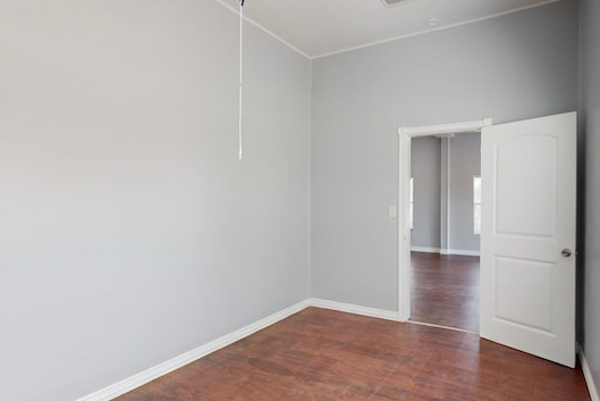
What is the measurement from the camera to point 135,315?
2.84m

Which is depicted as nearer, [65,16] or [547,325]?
[65,16]

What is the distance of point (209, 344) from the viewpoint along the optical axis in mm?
3424

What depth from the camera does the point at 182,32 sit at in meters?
3.16

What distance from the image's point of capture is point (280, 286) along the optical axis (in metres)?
4.33

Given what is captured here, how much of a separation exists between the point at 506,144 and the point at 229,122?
101 inches

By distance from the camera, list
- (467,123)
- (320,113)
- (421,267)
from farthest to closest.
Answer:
(421,267) > (320,113) > (467,123)

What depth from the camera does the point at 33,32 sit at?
2280mm

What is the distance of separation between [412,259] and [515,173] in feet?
17.4

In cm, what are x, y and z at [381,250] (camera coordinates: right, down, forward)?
(94, 57, 435)

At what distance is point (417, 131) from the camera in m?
4.13

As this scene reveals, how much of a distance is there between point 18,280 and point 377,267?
10.8ft

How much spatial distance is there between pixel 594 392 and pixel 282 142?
3429mm

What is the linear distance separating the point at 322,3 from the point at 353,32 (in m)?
0.69

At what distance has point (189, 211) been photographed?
128 inches

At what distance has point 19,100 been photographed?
223 centimetres

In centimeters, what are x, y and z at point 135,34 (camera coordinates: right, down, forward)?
(-118, -119, 282)

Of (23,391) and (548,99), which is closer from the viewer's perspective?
(23,391)

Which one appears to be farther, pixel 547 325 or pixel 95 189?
pixel 547 325

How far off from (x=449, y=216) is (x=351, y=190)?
5609 millimetres

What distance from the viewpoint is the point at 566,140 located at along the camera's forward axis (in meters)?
3.06

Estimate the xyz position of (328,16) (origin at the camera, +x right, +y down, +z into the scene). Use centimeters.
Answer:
(28, -179, 375)

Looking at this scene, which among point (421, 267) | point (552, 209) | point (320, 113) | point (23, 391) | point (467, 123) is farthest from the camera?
point (421, 267)
